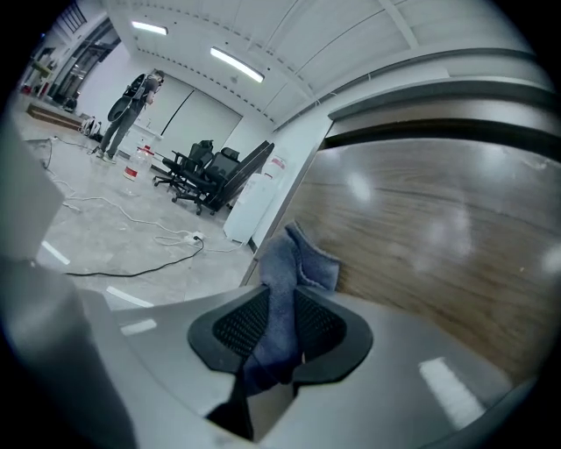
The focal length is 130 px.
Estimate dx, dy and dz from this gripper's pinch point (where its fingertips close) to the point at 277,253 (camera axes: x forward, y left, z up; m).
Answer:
(0.000, -0.002, 0.028)

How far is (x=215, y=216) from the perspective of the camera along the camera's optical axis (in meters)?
1.924

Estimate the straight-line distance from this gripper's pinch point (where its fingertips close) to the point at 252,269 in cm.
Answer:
9.7

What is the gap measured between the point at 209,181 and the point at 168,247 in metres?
1.499

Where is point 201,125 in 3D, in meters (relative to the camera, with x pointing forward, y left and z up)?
(2.479, 2.037, 2.403)

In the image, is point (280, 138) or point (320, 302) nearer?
point (320, 302)

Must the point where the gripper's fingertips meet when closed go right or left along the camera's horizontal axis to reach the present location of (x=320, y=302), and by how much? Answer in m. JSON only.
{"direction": "right", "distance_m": 0.030}

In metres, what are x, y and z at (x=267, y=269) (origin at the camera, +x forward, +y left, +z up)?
(0.102, 0.013, -0.038)

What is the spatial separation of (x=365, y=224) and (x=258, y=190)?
139.3 cm

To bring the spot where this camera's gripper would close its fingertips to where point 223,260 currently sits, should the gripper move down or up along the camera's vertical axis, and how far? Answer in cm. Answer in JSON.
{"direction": "down", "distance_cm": 24.0}

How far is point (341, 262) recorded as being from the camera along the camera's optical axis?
0.096 metres

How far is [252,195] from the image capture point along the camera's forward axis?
1.383 meters

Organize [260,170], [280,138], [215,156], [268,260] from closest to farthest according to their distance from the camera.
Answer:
[268,260] < [215,156] < [260,170] < [280,138]

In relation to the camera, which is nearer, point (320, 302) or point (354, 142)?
point (320, 302)

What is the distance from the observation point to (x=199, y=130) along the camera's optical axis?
2.497m

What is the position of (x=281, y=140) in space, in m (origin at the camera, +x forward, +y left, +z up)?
(2.423, 0.040, 1.685)

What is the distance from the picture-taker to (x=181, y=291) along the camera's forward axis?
483 millimetres

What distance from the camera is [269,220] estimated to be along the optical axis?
1.428 meters

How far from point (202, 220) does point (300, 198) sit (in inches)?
64.24

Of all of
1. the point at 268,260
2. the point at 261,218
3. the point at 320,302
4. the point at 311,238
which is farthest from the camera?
the point at 261,218

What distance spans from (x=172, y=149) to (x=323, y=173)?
3.949m

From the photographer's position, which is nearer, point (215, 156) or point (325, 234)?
point (325, 234)

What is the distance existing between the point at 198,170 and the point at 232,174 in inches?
32.84

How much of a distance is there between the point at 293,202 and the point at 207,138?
3732 mm

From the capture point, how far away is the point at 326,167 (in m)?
0.157

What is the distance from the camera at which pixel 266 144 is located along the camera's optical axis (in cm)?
224.5

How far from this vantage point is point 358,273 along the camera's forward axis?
0.083 meters
